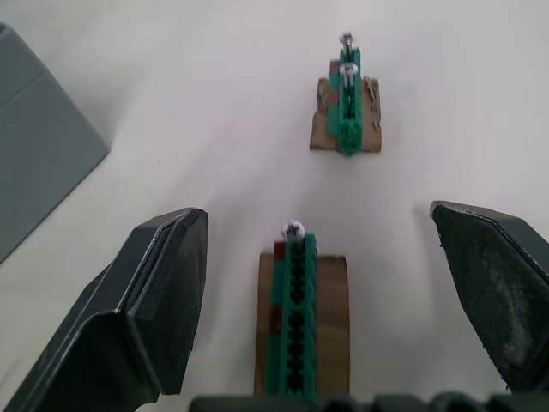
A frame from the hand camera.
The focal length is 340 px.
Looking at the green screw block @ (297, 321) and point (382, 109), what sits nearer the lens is the green screw block @ (297, 321).
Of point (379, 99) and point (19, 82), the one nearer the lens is point (19, 82).
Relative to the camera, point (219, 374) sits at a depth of 90 millimetres.
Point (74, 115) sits 121 millimetres from the camera.
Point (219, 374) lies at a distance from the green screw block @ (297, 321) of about 26 millimetres.
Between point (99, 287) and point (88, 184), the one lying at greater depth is point (88, 184).
